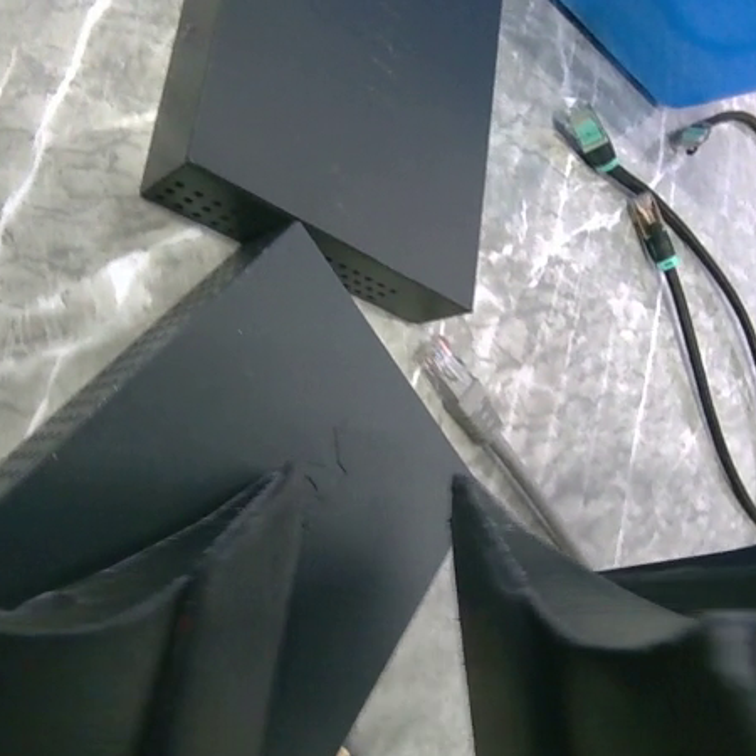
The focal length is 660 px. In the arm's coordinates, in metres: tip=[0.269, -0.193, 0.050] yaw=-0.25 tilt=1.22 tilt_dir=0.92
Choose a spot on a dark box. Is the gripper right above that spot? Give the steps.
Dark box: at (336, 116)
Spot straight below the gripper: (323, 487)
Offset right in the image ≈ -0.002 m
Offset up in the image ≈ 0.097 m
Image right, in the arm's axes = (cos(yaw), sin(yaw)) = (cos(-0.25), sin(-0.25)) = (0.969, -0.247)
Image up, in the arm's axes = (-sin(yaw), cos(yaw)) = (0.247, 0.969)
Move = offset right × image right + offset up × image up = -0.002 × (0.969, -0.247) + 0.097 × (0.247, 0.969) = (0.022, 0.094) m
Target = tip + move = (0.269, -0.193) + (0.022, 0.094) = (0.291, -0.099) m
Distance to move = √(0.022² + 0.094²) = 0.097 m
Lined up (within 0.02 m)? 0.097 ≥ 0.02, so no
